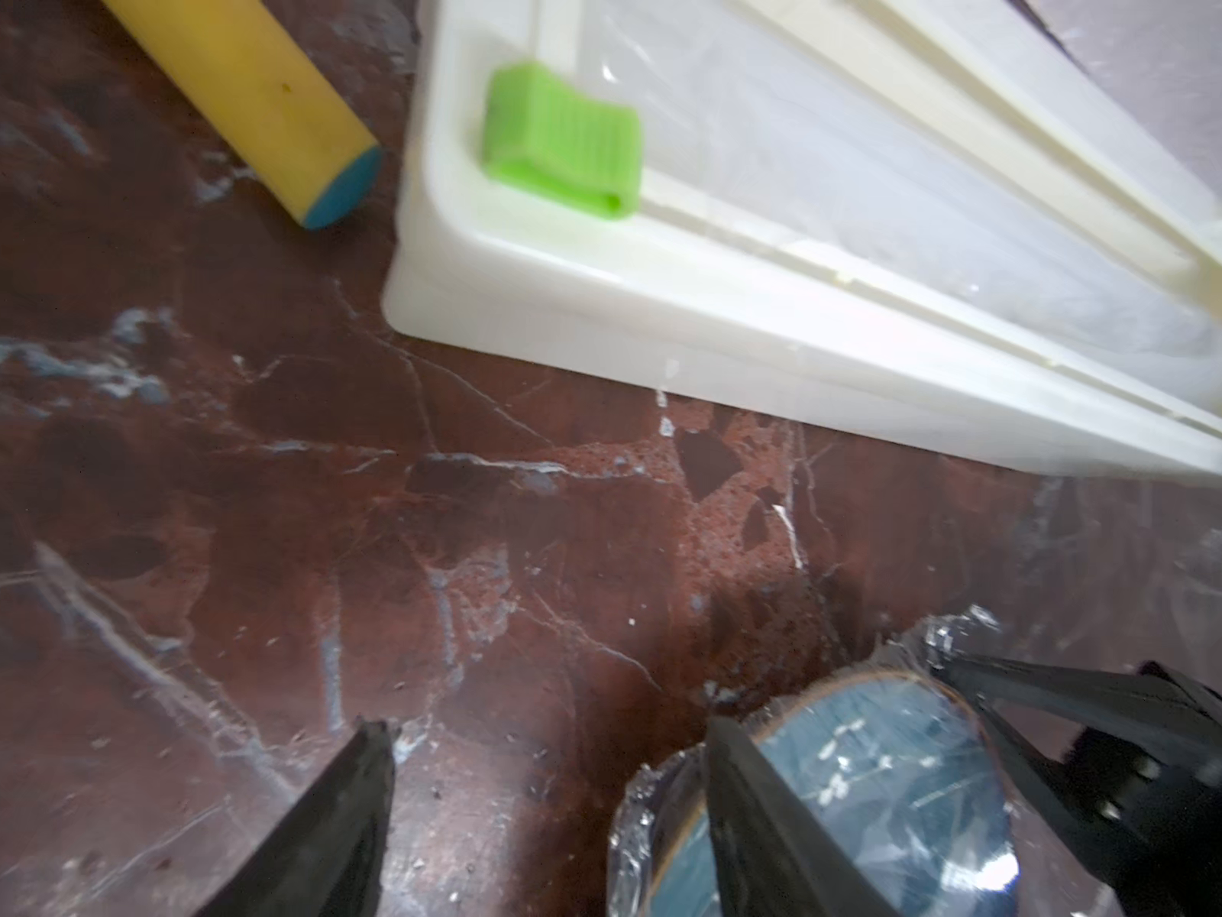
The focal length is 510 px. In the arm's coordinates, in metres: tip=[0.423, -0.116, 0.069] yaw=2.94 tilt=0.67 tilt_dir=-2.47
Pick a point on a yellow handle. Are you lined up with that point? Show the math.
Yellow handle: pixel (222, 46)
Going straight down, the gripper lands at: (458, 651)
Error right in the picture ~ -0.055 m
Error up in the picture ~ 0.125 m
Picture right, in the arm's axes = (cos(yaw), sin(yaw)) = (cos(2.94), sin(2.94)) = (-0.980, 0.200)
Picture up, in the arm's axes = (-sin(yaw), cos(yaw)) = (-0.200, -0.980)
Move = error right * picture right + error up * picture up = -0.055 * (-0.980, 0.200) + 0.125 * (-0.200, -0.980) = (0.029, -0.134) m
Goal = tip + move = (0.423, -0.116) + (0.029, -0.134) = (0.452, -0.250) m
Length of the move = sqrt(0.029**2 + (-0.134)**2) = 0.137 m
Lined up (within 0.02 m)? 0.137 >= 0.02, so no
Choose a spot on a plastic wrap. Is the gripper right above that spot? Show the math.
Plastic wrap: pixel (874, 743)
Going straight down, the gripper lands at: (458, 651)
Error right in the picture ~ 0.123 m
Error up in the picture ~ -0.034 m
Picture right, in the arm's axes = (cos(yaw), sin(yaw)) = (cos(2.94), sin(2.94)) = (-0.980, 0.200)
Picture up, in the arm's axes = (-sin(yaw), cos(yaw)) = (-0.200, -0.980)
Move = error right * picture right + error up * picture up = 0.123 * (-0.980, 0.200) + (-0.034) * (-0.200, -0.980) = (-0.114, 0.058) m
Goal = tip + move = (0.423, -0.116) + (-0.114, 0.058) = (0.309, -0.058) m
Length of the move = sqrt((-0.114)**2 + 0.058**2) = 0.128 m
Lined up (within 0.02 m)? 0.128 >= 0.02, so no
